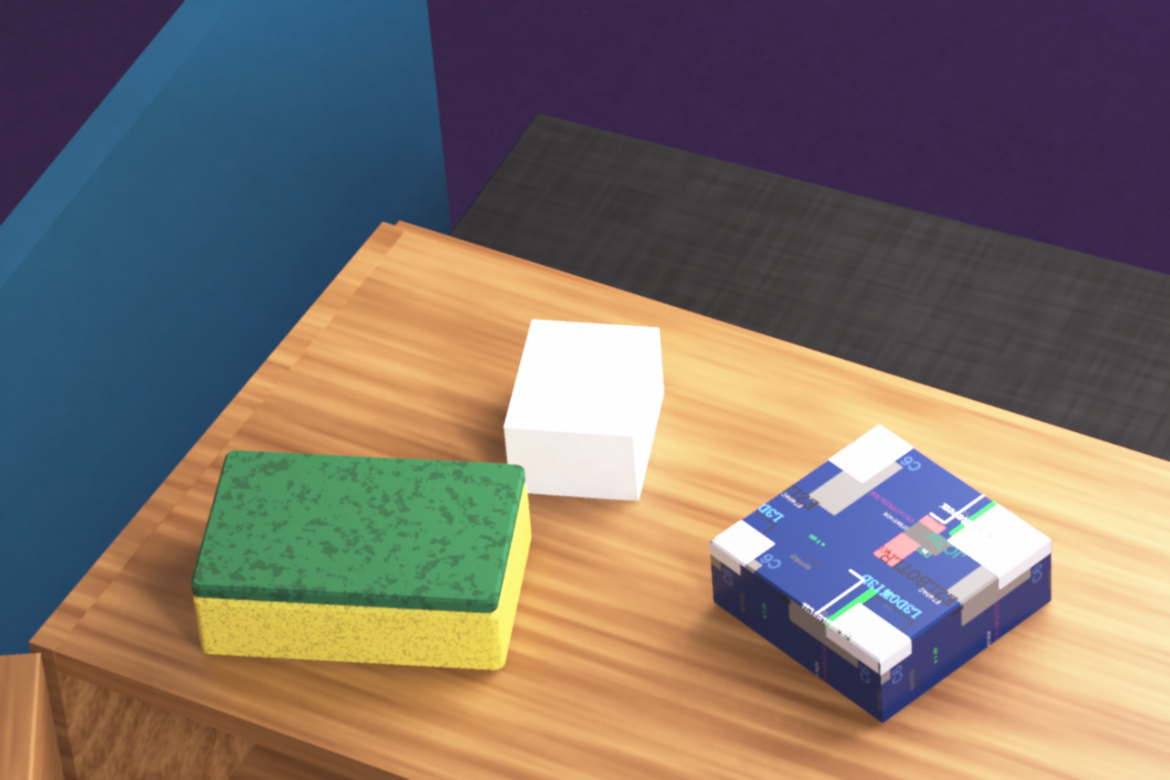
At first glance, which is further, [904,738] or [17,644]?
[17,644]

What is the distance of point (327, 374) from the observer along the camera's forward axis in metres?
1.786

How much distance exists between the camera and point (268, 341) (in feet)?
8.089

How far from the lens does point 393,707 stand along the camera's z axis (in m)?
1.669

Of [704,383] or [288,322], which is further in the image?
[288,322]

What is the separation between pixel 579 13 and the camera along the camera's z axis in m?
4.052

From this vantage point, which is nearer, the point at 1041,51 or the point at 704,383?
the point at 704,383

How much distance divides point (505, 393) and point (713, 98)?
86.95 inches

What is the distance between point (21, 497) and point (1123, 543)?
70.6 centimetres

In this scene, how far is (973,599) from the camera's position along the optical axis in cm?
165.1

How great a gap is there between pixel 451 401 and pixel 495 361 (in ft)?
0.078

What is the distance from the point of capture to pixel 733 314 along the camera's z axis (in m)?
2.417

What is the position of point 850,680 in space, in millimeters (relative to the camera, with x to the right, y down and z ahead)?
(82, 90, 1651)

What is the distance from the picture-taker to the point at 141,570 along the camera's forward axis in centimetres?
172.2

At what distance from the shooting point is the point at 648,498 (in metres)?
1.732

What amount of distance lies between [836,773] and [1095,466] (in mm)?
158

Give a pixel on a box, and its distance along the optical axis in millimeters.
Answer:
(881, 572), 1659 millimeters

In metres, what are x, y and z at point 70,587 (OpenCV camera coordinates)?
(-0.226, 0.087, 2.341)

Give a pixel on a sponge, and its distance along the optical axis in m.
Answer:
[362,559], 1.673 m
